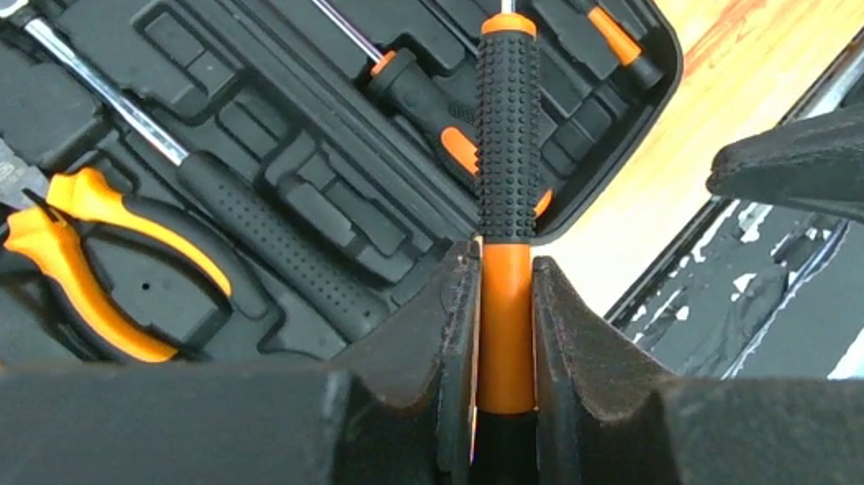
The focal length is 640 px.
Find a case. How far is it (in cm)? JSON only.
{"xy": [189, 22], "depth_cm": 25.7}
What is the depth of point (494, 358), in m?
0.117
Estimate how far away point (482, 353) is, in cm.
11.8
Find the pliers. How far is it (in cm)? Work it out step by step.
Pixel: (82, 195)
Endpoints: (90, 343), (156, 202)
Apparent span = √((156 − 90)² + (343 − 202)²) = 156 px
Physical span ≈ 5.7 cm
Distance from the camera = focal length × physical span / apparent span = 640 × 5.7 / 156 = 23.4 cm
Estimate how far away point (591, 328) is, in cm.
9.5
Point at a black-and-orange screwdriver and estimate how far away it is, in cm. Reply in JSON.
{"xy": [505, 482], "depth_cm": 11.2}
